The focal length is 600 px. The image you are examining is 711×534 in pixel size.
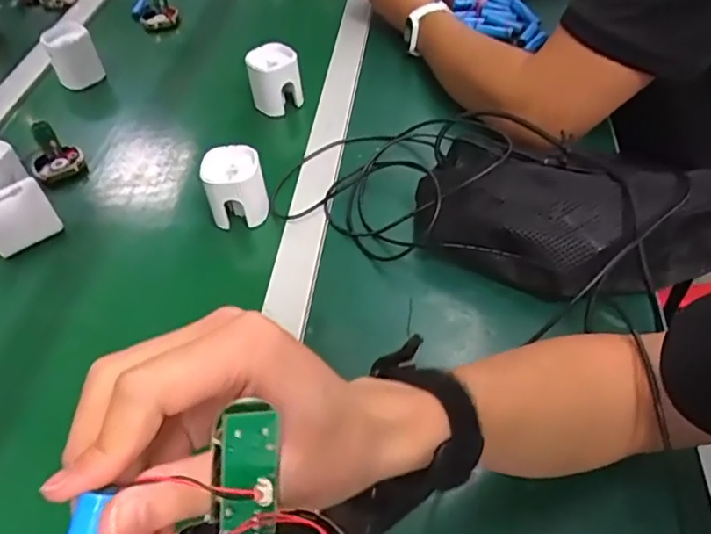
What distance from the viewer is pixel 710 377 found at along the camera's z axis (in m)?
0.33

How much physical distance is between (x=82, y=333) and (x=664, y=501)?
1.708 ft

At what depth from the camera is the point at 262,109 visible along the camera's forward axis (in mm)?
760

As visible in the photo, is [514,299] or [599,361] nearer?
[599,361]

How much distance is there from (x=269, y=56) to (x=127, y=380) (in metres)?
0.62

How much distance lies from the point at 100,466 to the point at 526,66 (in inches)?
21.88

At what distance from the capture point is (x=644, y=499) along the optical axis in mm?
383

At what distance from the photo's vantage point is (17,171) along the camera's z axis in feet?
2.09

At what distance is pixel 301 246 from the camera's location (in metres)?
0.59

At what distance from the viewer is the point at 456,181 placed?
545 mm

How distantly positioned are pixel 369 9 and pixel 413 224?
478 millimetres

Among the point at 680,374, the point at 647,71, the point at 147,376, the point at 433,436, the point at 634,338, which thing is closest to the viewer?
the point at 147,376

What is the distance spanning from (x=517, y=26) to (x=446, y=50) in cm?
15.4

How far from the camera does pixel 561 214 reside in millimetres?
506

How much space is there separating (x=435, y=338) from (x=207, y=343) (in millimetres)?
319

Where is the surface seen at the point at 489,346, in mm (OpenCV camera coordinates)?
(111, 66, 498)

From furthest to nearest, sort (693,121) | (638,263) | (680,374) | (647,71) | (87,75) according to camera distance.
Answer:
(87,75)
(693,121)
(647,71)
(638,263)
(680,374)

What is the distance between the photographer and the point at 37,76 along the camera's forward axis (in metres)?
0.86

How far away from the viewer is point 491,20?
2.791 feet

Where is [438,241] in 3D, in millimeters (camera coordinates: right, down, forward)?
(74, -22, 539)

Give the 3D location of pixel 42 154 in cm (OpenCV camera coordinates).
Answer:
(-36.9, -13.3, 71.0)

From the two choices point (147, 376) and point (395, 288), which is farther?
point (395, 288)
